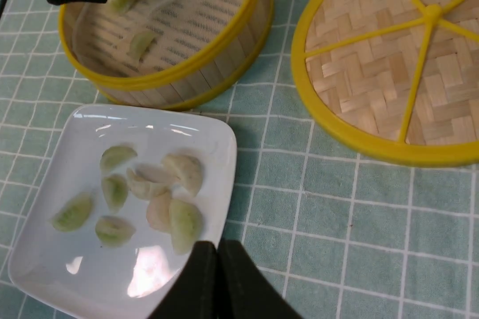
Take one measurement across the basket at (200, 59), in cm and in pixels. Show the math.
True size ~ 22.7 cm
Edge pixels: (66, 55), (257, 55)
Size in pixels = 257 - 66 = 191 px
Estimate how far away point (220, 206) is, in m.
0.407
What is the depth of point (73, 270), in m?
0.457
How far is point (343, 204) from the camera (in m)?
0.377
